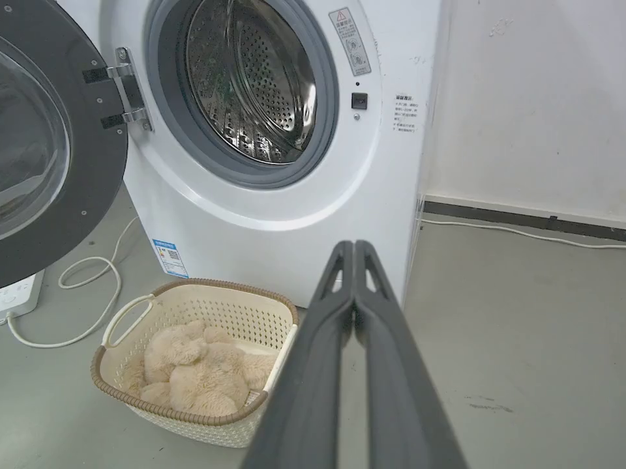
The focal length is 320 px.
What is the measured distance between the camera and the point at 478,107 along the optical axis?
2.741 ft

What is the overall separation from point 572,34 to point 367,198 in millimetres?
683

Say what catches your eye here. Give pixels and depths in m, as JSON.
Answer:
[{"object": "power strip", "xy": [12, 296], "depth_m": 0.851}, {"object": "door", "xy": [10, 150], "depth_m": 0.476}]

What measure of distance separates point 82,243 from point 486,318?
3.934 ft

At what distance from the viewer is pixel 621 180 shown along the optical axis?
78.4 cm

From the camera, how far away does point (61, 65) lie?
490mm

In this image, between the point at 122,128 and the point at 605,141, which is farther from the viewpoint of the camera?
the point at 605,141

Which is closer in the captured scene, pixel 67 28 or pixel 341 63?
pixel 341 63

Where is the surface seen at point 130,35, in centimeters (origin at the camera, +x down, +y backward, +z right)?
(-32.3, -53.4, -29.5)

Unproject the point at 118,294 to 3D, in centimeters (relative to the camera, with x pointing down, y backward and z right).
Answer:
(15.2, -86.7, -49.5)

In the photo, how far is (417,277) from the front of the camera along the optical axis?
83.2 centimetres

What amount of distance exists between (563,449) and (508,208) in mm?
677

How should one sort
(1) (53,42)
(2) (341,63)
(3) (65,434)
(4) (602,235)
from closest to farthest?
(2) (341,63) → (1) (53,42) → (3) (65,434) → (4) (602,235)

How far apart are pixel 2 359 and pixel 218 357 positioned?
54.5 cm

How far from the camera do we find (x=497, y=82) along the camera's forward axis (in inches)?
30.83

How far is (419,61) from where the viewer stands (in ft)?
1.21

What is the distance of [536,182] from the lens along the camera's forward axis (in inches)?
34.57

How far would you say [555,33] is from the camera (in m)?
0.68
